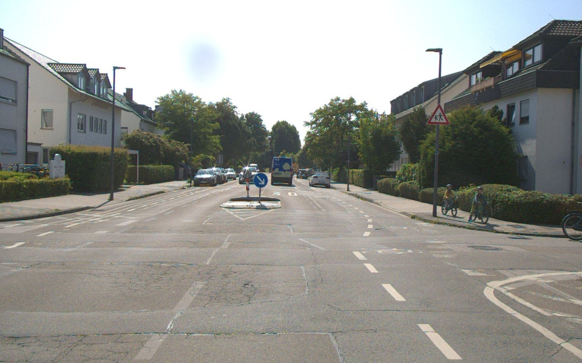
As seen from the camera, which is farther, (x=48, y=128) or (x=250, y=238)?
(x=48, y=128)

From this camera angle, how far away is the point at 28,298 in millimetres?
6527

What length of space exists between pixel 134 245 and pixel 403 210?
542 inches

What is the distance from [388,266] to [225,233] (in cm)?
505

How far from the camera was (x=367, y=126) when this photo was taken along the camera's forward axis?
154 ft

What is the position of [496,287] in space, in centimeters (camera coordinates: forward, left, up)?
(735, -280, -137)

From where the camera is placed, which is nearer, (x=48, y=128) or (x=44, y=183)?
(x=44, y=183)

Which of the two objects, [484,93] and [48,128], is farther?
[48,128]

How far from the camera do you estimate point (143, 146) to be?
5566cm

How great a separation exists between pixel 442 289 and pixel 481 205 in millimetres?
11525

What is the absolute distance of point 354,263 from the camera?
8.93m

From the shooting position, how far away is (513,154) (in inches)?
1040

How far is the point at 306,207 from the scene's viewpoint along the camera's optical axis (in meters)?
22.2

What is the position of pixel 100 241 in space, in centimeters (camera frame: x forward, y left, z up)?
(1148, 399, -119)

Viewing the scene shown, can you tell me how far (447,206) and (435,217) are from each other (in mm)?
2238

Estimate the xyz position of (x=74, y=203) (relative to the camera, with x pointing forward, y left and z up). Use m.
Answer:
(22.64, 8.94, -0.85)

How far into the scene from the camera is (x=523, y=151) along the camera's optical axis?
92.5 feet

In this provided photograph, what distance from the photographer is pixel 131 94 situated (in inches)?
2874

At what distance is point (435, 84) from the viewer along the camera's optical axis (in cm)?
5046

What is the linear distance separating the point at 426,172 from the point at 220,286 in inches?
870

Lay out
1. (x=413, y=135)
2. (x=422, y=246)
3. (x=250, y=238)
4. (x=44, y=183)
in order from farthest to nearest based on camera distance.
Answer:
(x=413, y=135)
(x=44, y=183)
(x=250, y=238)
(x=422, y=246)

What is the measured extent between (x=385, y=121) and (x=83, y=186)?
28092 mm

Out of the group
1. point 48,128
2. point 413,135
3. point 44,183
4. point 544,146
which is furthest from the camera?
point 48,128
